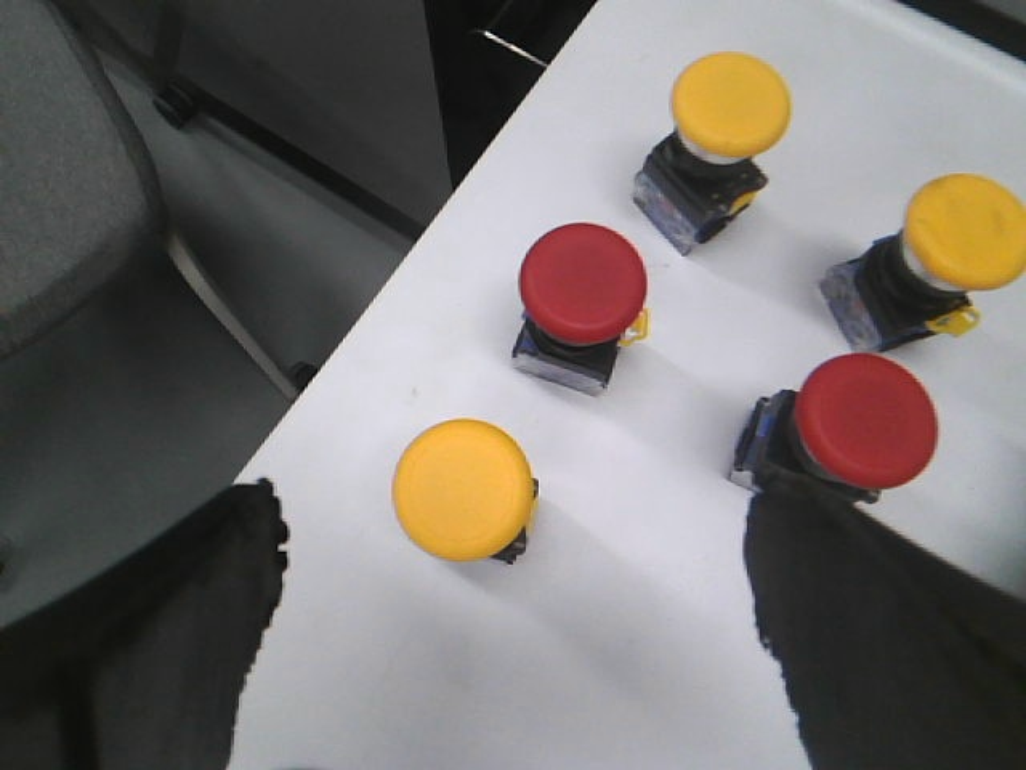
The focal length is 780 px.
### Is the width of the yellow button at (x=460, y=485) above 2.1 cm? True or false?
true

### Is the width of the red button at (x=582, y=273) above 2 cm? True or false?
true

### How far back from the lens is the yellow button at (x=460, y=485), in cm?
The yellow button at (x=460, y=485) sits about 21.1 cm away.

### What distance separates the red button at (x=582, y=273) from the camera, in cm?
23.1 cm or so.

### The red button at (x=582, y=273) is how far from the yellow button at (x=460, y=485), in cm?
Roughly 7.1 cm.

